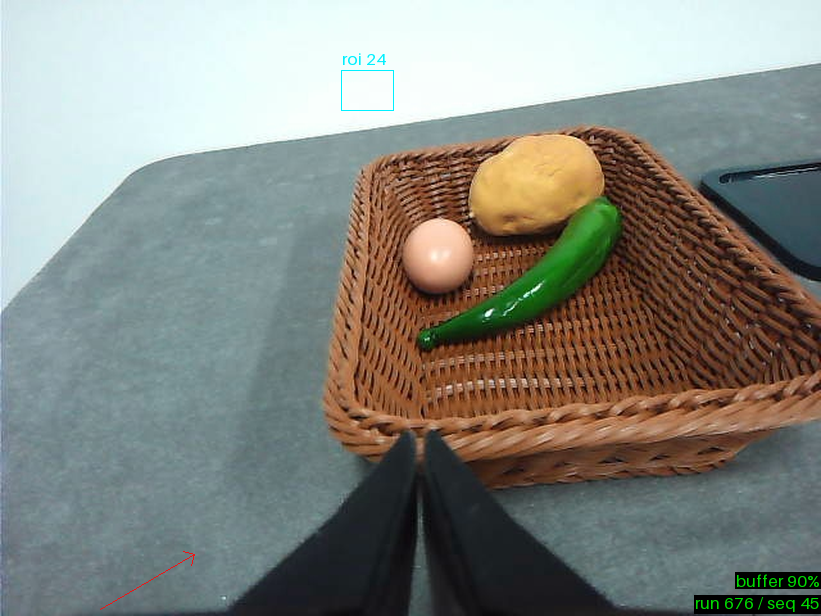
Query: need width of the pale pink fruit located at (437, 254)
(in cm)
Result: about 4.1 centimeters
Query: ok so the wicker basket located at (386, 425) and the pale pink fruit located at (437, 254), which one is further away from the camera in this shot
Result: the pale pink fruit
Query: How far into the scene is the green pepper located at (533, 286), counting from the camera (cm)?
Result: about 31.6 centimeters
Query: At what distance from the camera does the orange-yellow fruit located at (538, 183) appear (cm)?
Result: about 36.5 centimeters
